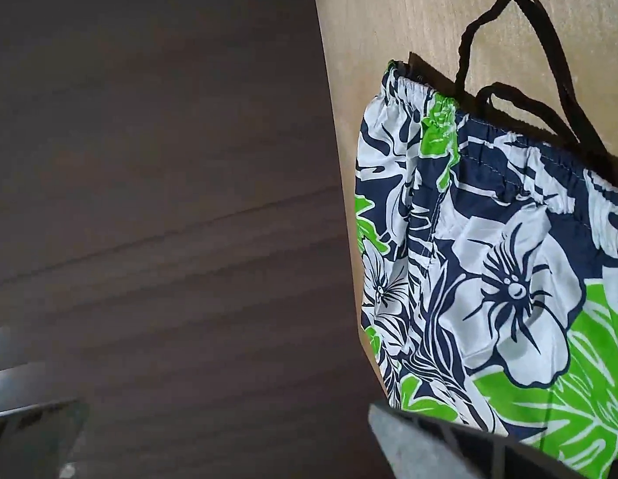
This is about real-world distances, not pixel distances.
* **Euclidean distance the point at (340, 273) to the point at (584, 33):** 1.25 m.
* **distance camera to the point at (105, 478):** 1.80 m.
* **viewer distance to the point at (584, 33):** 0.18 m.
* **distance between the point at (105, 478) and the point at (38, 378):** 0.78 m.
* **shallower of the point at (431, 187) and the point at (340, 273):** The point at (431, 187).
